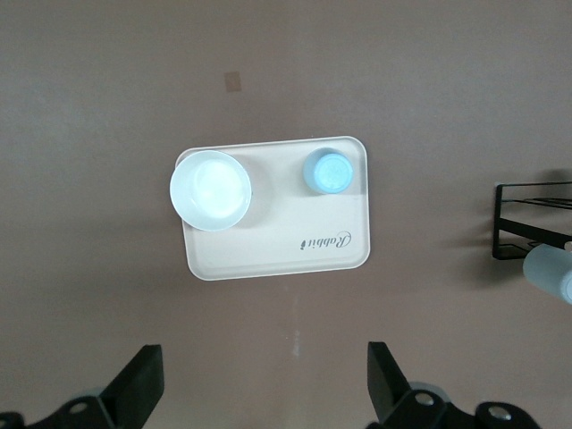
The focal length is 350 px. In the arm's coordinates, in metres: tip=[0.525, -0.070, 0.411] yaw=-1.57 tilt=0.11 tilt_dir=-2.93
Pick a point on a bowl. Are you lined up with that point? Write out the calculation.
Bowl: pixel (211, 189)
Where the gripper would land: (276, 206)
Offset right in the picture ≈ -0.102 m
Offset up in the picture ≈ 0.032 m
Picture right, in the arm's axes = (cos(yaw), sin(yaw)) = (cos(-1.57), sin(-1.57)) = (0.001, -1.000)
Picture up, in the arm's axes = (-sin(yaw), cos(yaw)) = (1.000, 0.001)
Move = offset right × picture right + offset up × picture up = -0.102 × (0.001, -1.000) + 0.032 × (1.000, 0.001) = (0.032, 0.102) m
Target = tip + move = (0.525, -0.070) + (0.032, 0.102) = (0.557, 0.032) m
Distance to move = √(0.032² + 0.102²) = 0.107 m
Lined up (within 0.02 m)? 0.107 ≥ 0.02, so no
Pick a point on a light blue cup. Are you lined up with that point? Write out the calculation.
Light blue cup: pixel (328, 172)
Where the gripper would land: (276, 206)
Offset right in the picture ≈ 0.074 m
Offset up in the picture ≈ 0.060 m
Picture right, in the arm's axes = (cos(yaw), sin(yaw)) = (cos(-1.57), sin(-1.57)) = (0.001, -1.000)
Picture up, in the arm's axes = (-sin(yaw), cos(yaw)) = (1.000, 0.001)
Move = offset right × picture right + offset up × picture up = 0.074 × (0.001, -1.000) + 0.060 × (1.000, 0.001) = (0.060, -0.074) m
Target = tip + move = (0.525, -0.070) + (0.060, -0.074) = (0.585, -0.144) m
Distance to move = √(0.060² + (-0.074)²) = 0.095 m
Lined up (within 0.02 m)? 0.095 ≥ 0.02, so no
